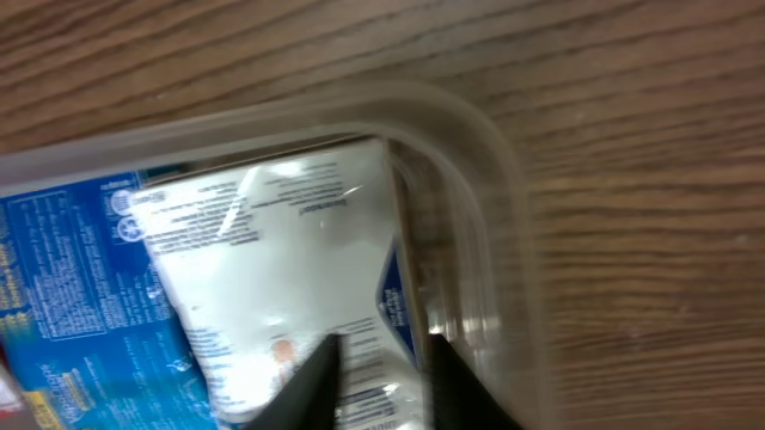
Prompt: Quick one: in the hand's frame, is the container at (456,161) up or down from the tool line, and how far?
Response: Up by 2.6 cm

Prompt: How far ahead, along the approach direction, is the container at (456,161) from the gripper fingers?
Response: Roughly 7.5 cm

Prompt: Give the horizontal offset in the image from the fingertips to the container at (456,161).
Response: Right by 3.0 cm

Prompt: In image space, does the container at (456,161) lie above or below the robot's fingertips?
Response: Above

